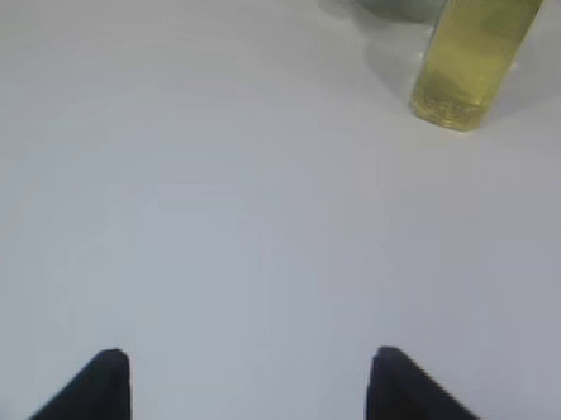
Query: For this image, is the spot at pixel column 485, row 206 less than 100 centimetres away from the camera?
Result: yes
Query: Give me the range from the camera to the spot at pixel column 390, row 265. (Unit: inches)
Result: That's 17.2 inches.
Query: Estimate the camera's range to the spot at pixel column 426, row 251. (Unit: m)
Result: I'd estimate 0.447 metres.
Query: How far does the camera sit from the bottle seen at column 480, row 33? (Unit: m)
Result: It's about 0.454 metres away.
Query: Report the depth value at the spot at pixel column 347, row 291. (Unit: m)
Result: The camera is 0.420 metres from the spot at pixel column 347, row 291.
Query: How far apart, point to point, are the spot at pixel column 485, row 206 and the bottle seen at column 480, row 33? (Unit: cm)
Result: 12.4 centimetres or so.
